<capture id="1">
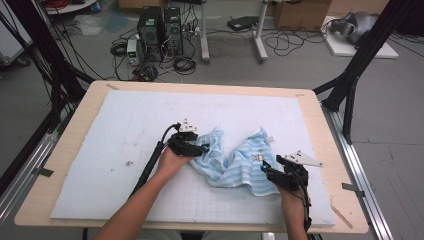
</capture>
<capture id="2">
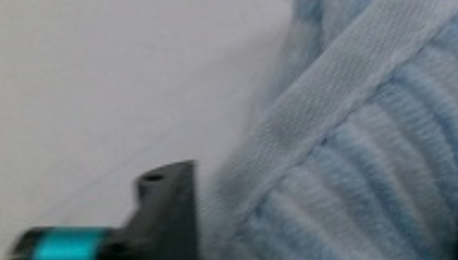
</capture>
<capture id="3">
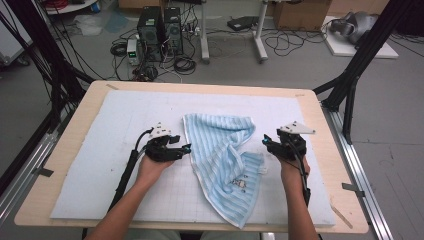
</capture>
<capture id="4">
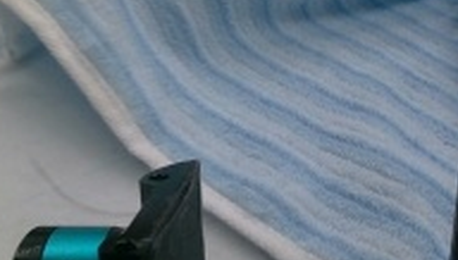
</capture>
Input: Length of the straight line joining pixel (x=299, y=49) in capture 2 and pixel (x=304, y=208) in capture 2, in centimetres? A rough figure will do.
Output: about 7 cm
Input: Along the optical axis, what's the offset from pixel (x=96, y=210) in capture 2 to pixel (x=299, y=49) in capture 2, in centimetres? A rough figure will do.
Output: about 3 cm
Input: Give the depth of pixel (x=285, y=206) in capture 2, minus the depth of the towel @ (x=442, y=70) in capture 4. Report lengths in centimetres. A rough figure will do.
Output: -12 cm
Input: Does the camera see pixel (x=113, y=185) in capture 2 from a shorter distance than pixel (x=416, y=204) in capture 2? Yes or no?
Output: no
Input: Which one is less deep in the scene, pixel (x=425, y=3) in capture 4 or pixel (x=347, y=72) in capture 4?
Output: pixel (x=347, y=72) in capture 4
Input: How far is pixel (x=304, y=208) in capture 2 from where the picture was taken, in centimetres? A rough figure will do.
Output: about 9 cm
